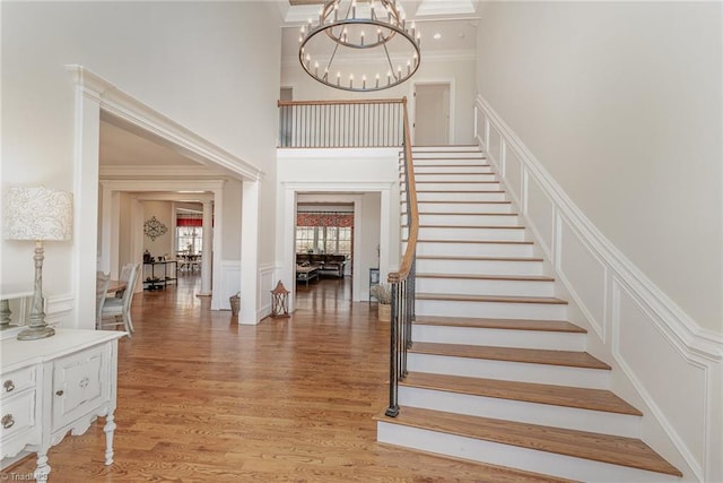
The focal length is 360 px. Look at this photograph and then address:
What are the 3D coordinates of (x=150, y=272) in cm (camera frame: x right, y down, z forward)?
(-580, 84, 990)

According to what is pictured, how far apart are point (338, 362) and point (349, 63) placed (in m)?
6.87

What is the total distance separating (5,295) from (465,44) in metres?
8.41

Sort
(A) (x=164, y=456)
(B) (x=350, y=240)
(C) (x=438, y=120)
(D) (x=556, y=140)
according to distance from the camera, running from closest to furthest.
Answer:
1. (A) (x=164, y=456)
2. (D) (x=556, y=140)
3. (C) (x=438, y=120)
4. (B) (x=350, y=240)

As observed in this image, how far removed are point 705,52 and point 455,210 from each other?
9.63 ft

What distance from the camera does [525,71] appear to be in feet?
13.6

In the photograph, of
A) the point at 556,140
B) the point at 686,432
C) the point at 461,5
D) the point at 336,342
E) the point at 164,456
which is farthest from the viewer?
the point at 461,5

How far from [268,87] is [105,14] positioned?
3.58 metres

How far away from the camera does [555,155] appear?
3318 mm

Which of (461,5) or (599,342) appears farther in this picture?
(461,5)

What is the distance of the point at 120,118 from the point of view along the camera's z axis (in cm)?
271

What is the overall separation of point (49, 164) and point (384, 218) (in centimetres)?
480

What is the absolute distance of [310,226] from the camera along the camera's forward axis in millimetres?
14750

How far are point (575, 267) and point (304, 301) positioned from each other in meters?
5.81

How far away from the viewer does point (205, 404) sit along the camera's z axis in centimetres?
290

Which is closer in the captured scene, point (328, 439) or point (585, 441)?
point (585, 441)

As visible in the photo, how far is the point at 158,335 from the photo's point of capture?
4898 millimetres

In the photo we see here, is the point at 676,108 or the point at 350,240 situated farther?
the point at 350,240

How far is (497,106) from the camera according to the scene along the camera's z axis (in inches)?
208

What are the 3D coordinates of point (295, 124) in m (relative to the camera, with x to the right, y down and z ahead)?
(-1.42, -2.50, 7.73)

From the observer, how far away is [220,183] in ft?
22.4

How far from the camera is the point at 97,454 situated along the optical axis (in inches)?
89.4

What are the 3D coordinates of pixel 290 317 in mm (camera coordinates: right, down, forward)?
(-1207, 1294, 6145)
